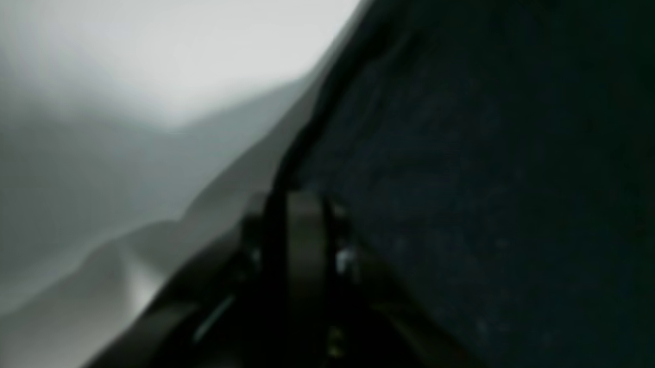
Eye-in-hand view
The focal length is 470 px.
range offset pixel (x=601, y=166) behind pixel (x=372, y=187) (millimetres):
31
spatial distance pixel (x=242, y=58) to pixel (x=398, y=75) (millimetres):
51
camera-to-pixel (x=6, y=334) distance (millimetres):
121
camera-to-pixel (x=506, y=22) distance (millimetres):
175
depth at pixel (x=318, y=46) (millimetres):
166
